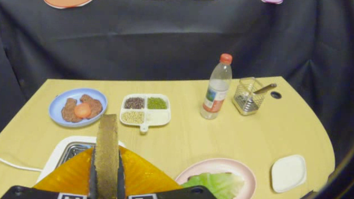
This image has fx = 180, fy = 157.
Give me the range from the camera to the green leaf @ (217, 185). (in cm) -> Approx. 34.5 cm
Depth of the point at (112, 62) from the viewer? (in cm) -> Approx. 79.0 cm
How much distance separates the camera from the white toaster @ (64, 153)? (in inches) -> Approx. 9.6 in
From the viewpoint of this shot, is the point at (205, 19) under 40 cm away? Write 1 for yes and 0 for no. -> 0
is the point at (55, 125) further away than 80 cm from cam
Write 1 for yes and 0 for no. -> 0
